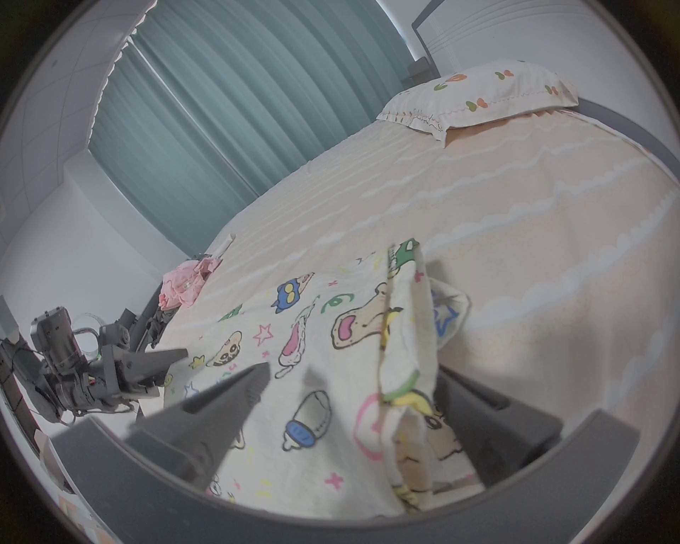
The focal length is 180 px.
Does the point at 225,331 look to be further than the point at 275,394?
Yes

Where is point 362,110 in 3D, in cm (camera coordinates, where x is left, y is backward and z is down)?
(-16.4, -105.3, -116.8)

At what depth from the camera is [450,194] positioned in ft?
0.58

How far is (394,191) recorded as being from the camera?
0.24m

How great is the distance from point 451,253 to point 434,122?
0.30 meters

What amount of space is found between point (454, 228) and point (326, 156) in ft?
2.84

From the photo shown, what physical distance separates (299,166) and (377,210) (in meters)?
1.43

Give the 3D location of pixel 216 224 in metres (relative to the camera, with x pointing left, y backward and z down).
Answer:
(1.396, -1.801, -0.549)

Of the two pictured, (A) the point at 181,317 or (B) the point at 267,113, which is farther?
(B) the point at 267,113

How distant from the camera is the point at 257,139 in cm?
119.5

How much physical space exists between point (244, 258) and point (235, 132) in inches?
56.67

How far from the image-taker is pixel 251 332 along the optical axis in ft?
0.56

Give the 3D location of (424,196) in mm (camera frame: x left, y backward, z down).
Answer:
(-101, -197, -91)

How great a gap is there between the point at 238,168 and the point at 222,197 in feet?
1.25

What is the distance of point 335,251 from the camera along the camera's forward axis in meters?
0.23

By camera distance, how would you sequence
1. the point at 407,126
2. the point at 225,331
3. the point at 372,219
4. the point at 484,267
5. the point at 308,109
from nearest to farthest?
the point at 484,267
the point at 225,331
the point at 372,219
the point at 407,126
the point at 308,109

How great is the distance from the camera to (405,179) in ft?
0.81

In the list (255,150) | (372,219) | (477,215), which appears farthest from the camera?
(255,150)

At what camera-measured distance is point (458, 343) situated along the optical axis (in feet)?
0.31

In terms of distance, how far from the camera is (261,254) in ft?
1.23

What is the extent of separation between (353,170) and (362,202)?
0.20 m

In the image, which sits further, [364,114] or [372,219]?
[364,114]

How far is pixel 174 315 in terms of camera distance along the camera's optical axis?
61.6 cm
